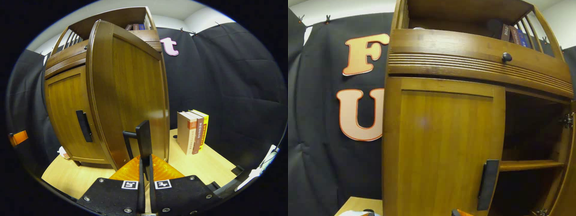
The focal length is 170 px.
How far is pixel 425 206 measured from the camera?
18.1 cm

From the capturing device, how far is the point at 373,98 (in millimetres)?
492

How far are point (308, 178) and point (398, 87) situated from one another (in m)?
0.48

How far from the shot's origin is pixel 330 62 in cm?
49.0

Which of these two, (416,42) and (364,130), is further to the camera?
(364,130)

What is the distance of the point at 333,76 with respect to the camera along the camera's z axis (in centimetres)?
48.5

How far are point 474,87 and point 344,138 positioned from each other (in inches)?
17.31

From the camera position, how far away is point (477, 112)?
20.5 centimetres

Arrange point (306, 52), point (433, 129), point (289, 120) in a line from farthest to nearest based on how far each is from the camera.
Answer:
point (306, 52), point (289, 120), point (433, 129)

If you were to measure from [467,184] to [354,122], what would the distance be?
40.9 centimetres

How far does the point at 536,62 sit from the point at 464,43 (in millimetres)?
134

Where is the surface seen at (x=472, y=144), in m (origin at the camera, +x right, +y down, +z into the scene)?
(0.052, 0.051, 0.199)

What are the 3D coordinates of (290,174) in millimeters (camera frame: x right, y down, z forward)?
(-435, 209, 328)

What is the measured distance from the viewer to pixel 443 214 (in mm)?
183

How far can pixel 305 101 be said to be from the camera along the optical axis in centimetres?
43.9

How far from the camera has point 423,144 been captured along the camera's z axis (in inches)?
7.52

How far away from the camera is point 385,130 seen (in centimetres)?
18.8

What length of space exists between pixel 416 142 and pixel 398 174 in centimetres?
5.1

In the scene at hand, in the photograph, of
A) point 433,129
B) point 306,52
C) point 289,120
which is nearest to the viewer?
point 433,129

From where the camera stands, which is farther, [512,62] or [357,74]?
[357,74]

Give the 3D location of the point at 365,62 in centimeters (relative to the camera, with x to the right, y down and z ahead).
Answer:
(-21.7, -18.7, 50.9)

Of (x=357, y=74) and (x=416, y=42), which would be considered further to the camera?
(x=357, y=74)
